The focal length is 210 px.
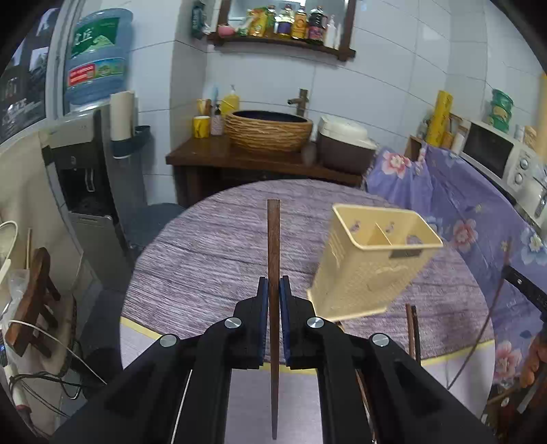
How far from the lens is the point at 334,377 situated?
0.047 metres

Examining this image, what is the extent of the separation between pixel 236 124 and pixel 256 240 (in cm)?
54.2

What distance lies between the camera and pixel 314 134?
41.49 inches

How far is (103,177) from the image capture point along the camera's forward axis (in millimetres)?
542

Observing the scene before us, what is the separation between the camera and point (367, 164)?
740mm

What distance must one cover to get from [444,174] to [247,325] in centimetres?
116.1

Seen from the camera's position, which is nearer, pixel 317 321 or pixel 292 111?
pixel 317 321

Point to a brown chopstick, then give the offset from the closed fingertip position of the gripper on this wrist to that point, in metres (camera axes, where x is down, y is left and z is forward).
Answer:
(274, 239), offset (-0.030, 0.000, -0.023)

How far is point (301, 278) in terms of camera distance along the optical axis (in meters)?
0.336

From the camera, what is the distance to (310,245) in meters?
0.402

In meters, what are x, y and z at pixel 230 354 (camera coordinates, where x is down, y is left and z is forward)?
(0.043, 0.015, 0.063)

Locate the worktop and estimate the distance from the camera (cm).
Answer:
(212, 260), 34.3 cm

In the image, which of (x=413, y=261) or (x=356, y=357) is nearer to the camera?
(x=356, y=357)

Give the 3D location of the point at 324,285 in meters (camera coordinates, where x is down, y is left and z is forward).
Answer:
(0.071, -0.063, 0.254)

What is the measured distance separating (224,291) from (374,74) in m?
1.287

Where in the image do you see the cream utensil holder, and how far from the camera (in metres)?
[369,270], 0.203 metres

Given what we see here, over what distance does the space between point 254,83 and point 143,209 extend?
85.8cm

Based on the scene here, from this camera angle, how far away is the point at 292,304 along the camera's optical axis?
91 mm

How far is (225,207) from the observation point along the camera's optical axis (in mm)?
467

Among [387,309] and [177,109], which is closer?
[387,309]
